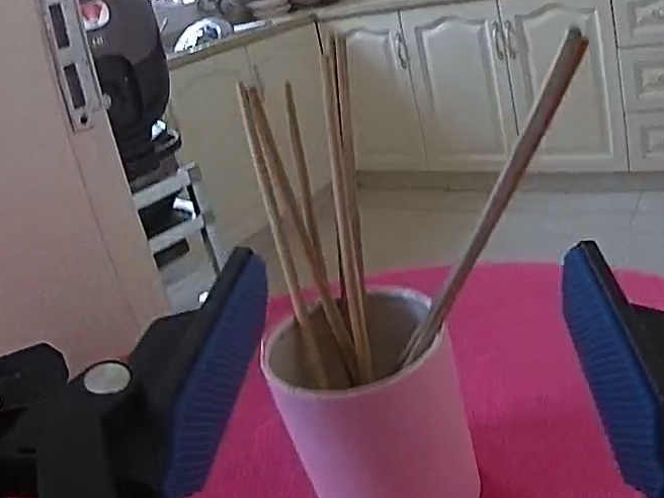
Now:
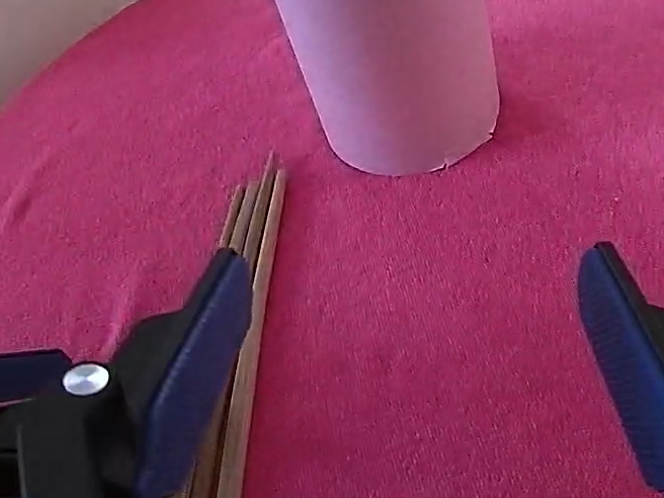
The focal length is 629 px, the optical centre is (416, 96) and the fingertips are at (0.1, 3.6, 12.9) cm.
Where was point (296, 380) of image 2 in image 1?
out of view
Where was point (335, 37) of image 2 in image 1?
[335, 456]
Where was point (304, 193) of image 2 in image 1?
out of view
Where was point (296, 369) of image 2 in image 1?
out of view
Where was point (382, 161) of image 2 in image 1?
out of view
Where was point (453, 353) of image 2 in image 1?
out of view
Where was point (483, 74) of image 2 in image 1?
[462, 476]
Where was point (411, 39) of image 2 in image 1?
[398, 462]
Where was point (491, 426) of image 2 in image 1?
out of view
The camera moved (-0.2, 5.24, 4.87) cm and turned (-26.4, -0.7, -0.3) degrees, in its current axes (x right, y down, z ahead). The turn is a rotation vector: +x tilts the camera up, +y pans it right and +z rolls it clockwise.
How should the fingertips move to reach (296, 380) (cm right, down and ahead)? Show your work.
Match in image 1: out of view, so can't triangulate
Depth ≈ 18.7 cm
Right of the camera ≈ -3.9 cm
Down from the camera ≈ 9.3 cm
Offset = (right, down, depth) - fingertips = (-3.9, 9.3, 18.7) - (0.1, 3.6, 12.9) = (-4.0, 5.7, 5.8) cm
If I closed now, would that point be between the fingertips? no
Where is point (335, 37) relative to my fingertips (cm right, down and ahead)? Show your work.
Match in image 1: (335, 456)
Lens distortion: too large to triangulate
Depth ≈ 21.4 cm
Right of the camera = (x - centre x) × depth / focal length = (335 - 416) × 21.4 / 629 = -2.8 cm
Down from the camera = (y - centre y) × depth / focal length = (37 - 96) × 21.4 / 629 = -2.0 cm
Offset = (right, down, depth) - fingertips = (-2.8, -2.0, 21.4) - (0.1, 3.6, 12.9) = (-2.9, -5.6, 8.5) cm
If I closed now, would that point be between the fingertips? no
